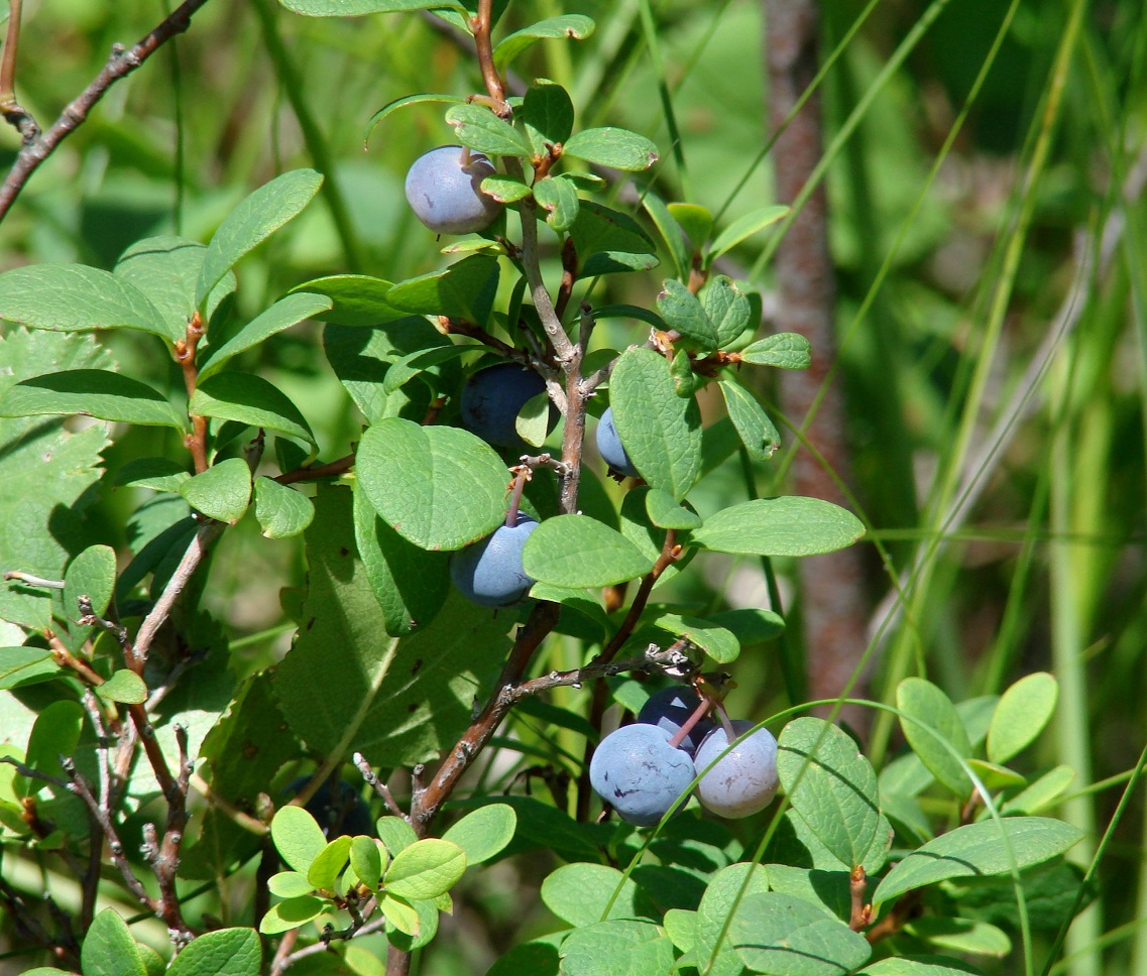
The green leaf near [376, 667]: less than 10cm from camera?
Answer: no
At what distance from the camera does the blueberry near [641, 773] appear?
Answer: about 15.8cm
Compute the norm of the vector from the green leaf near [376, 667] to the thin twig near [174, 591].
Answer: about 2.6cm
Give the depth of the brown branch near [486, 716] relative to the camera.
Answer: about 16.5cm
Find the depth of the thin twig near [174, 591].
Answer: about 16.5cm
